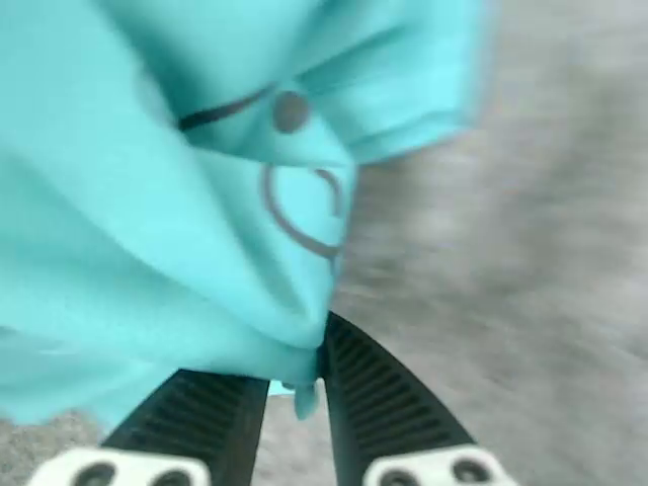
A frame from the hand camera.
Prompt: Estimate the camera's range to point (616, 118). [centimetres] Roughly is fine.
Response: 14cm.

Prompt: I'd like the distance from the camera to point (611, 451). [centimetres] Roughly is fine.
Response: 19cm.

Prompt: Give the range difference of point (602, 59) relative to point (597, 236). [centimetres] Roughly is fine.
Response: -2cm.

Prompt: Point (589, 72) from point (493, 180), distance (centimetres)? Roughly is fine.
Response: 4cm.

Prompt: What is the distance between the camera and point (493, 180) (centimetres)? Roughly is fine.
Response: 15cm.

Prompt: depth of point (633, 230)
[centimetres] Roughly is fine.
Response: 16cm.

